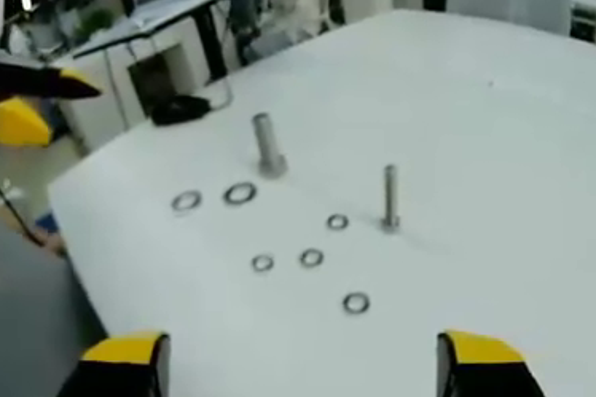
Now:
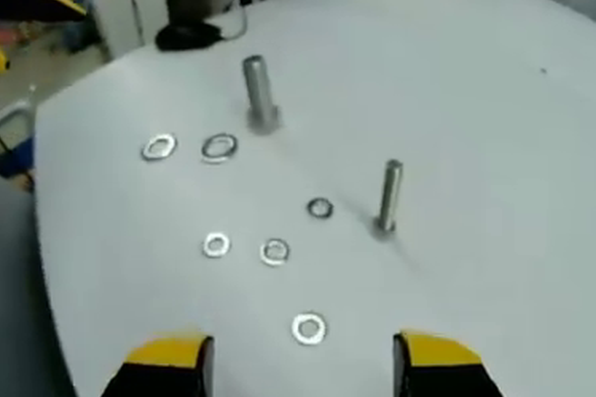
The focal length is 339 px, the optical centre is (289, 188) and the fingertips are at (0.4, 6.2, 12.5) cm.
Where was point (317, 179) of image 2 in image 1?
[329, 200]
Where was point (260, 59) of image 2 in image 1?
[266, 116]
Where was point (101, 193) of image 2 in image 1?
[141, 245]
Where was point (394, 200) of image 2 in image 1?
[395, 200]
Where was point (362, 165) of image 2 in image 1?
[363, 180]
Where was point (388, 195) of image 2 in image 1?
[390, 198]
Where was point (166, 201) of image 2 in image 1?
[206, 240]
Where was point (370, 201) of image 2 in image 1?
[376, 207]
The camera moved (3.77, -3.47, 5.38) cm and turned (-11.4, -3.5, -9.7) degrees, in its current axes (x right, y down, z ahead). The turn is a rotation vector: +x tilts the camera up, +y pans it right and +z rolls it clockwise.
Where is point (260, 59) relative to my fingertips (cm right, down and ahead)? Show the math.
Same point in image 1: (266, 116)
Lens distortion: small
With the camera's turn undone = (266, 116) rotated by (11.4, 3.5, 9.7) degrees = (305, 40)
Parallax in x = 305 - 260 = 45 px
Pixels from centre = 305 - 289 = 16 px
Depth = (focal length · move right - pixels from centre · move ahead) / parallax = (339 · 3.77 - 16 · 5.38) / 45 = (1278.03 - 86.08) / 45 = 1191.95 / 45 = 26.5 cm
Right of the camera ≈ -2.4 cm
Down from the camera ≈ -10.5 cm
Offset = (right, down, depth) - fingertips = (-2.4, -10.5, 26.5) - (0.4, 6.2, 12.5) = (-2.8, -16.7, 14.0) cm
Between the fingers? no
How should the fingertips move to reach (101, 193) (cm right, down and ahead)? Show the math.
Same point in image 1: (141, 245)
Lens distortion: too large to triangulate
Estimated depth ≈ 27.1 cm
Right of the camera ≈ -17.0 cm
Down from the camera ≈ 0.5 cm
Offset = (right, down, depth) - fingertips = (-17.0, 0.5, 27.1) - (0.4, 6.2, 12.5) = (-17.4, -5.7, 14.6) cm
Between the fingers? no
